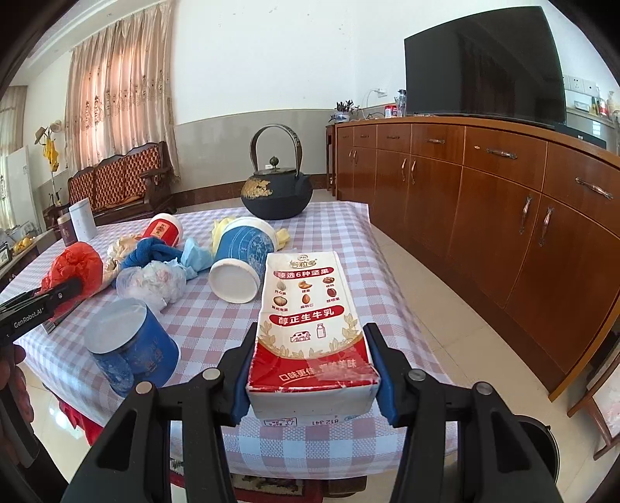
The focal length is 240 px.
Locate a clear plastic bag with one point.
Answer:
[155, 284]

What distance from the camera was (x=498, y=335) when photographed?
0.692 m

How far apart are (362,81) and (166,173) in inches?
92.80

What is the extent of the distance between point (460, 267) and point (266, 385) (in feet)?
3.441

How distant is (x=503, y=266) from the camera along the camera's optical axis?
2.144 ft

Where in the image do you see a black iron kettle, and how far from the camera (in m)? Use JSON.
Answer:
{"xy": [277, 190], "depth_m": 0.410}

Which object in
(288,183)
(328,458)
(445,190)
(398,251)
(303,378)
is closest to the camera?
(303,378)

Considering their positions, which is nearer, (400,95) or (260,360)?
(260,360)

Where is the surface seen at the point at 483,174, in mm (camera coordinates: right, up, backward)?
(635, 344, -669)

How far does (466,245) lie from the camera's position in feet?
2.750

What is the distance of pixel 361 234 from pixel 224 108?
255.6cm

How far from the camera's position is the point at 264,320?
0.369 feet

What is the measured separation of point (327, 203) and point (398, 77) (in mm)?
1860

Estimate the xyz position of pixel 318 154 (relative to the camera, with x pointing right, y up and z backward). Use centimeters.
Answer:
(6.2, 128.9, -250.9)

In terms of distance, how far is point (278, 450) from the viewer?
11.6cm

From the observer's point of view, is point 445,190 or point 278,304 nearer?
point 278,304

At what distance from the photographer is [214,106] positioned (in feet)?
6.512

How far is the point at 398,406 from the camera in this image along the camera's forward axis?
2.53 inches

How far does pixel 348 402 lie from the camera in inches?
3.28

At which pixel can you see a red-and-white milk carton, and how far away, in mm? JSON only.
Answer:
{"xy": [310, 321], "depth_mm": 111}
